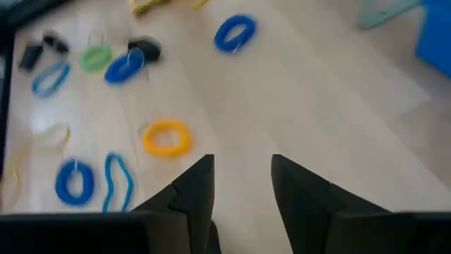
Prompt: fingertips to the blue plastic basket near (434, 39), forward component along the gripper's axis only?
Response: Along the gripper's pointing direction, the blue plastic basket near (434, 39) lies ahead of the fingertips by 0.108 m.

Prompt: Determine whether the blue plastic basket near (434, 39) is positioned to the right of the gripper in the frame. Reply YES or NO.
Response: YES

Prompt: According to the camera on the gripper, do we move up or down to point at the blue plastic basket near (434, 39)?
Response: For the fingers to point right at the blue plastic basket near (434, 39), the wrist-cam view says move up.

